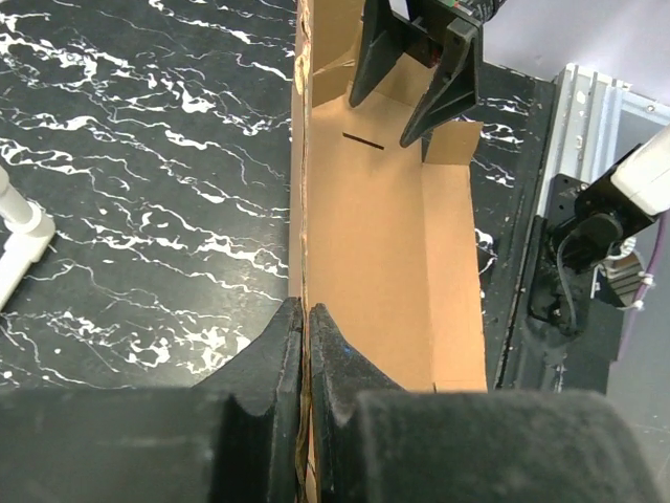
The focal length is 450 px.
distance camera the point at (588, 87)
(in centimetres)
The camera is 67.2 cm from the point at (588, 87).
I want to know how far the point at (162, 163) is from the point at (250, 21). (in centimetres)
Somewhere around 24.7 cm.
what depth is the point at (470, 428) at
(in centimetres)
I'd say 3.2 cm.
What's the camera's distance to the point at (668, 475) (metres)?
I'd estimate 0.501 m.
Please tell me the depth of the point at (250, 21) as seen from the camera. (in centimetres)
61.4 cm or so.
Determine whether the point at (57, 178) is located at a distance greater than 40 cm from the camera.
Yes
